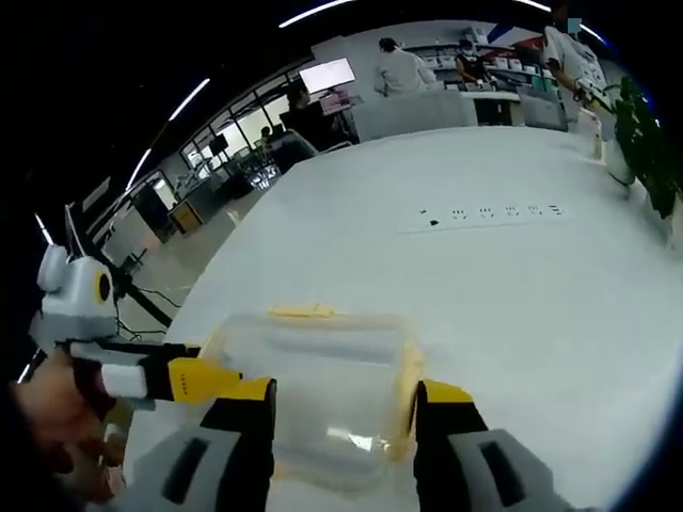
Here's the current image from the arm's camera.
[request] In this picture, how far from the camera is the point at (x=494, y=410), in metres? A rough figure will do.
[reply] Estimated at 0.12 m.
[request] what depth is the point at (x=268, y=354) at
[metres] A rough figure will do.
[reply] About 0.19 m from the camera.
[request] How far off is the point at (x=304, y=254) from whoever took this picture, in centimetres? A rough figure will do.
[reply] I'd estimate 35 cm.
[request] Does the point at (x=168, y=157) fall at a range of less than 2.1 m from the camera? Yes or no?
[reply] no
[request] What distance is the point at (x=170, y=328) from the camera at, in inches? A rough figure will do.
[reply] 14 in, roughly.
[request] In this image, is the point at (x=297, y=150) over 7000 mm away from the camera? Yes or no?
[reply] no
